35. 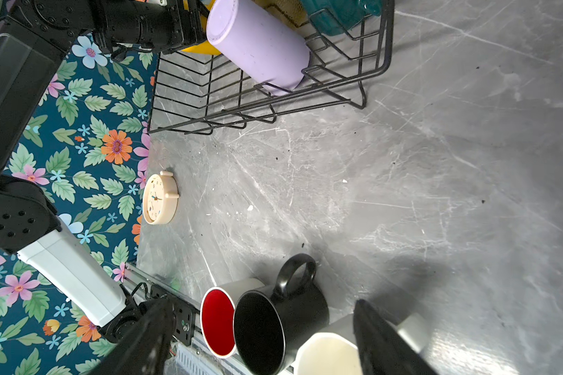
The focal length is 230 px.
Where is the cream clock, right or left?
Left.
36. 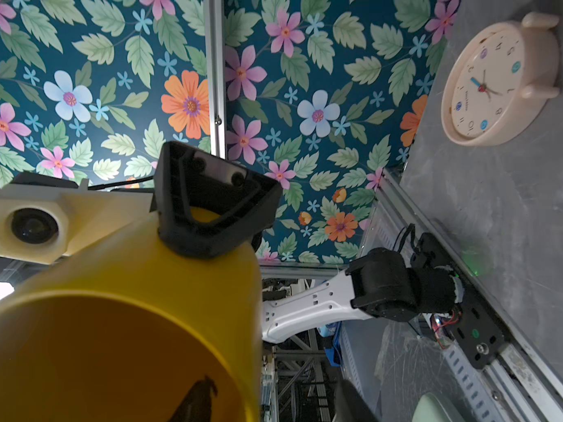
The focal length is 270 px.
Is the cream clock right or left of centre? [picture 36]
Right.
